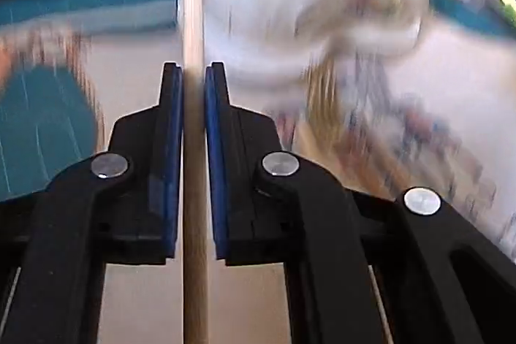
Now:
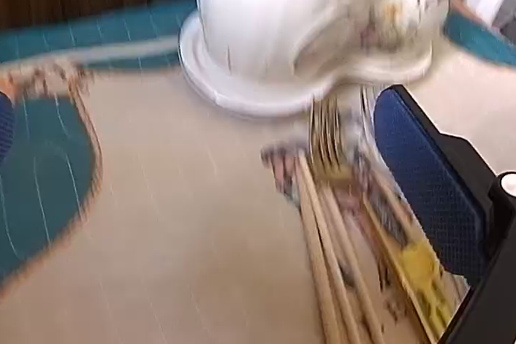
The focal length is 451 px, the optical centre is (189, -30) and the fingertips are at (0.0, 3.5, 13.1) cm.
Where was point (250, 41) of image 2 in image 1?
[253, 3]
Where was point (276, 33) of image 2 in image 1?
out of view
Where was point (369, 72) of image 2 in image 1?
[364, 35]
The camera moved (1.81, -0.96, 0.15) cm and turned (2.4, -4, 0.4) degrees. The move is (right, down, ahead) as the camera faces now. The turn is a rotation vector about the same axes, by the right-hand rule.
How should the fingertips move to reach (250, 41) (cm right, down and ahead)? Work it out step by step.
In image 1: (253, 3)
Lens distortion: small
Corrected for the turn = (253, 3) rotated by (-2.4, 4, -0.4) degrees = (286, 22)
Parallax in x = 286 - 250 = 36 px
Pixels from centre = 286 - 189 = 97 px
Depth = (focal length * move right - pixels from centre * move ahead) / parallax = (451 * 1.81 - 97 * 0.15) / 36 = (816.31 - 14.55) / 36 = 801.76 / 36 = 22.3 cm
Right of the camera = (x - centre x) * depth / focal length = (250 - 189) * 22.3 / 451 = 3.0 cm
Down from the camera = (y - centre y) * depth / focal length = (41 - (-30)) * 22.3 / 451 = 3.5 cm
Offset = (right, down, depth) - fingertips = (3.0, 3.5, 22.3) - (0.0, 3.5, 13.1) = (3.0, 0.0, 9.2) cm
Between the fingers? no
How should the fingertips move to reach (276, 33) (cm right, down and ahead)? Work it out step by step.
In image 1: out of view, so can't triangulate
Depth: about 21.1 cm
Right of the camera = (x - centre x) * depth / focal length = (276 - 189) * 21.1 / 451 = 4.1 cm
Down from the camera = (y - centre y) * depth / focal length = (33 - (-30)) * 21.1 / 451 = 2.9 cm
Offset = (right, down, depth) - fingertips = (4.1, 2.9, 21.1) - (0.0, 3.5, 13.1) = (4.1, -0.6, 8.0) cm
Between the fingers? no
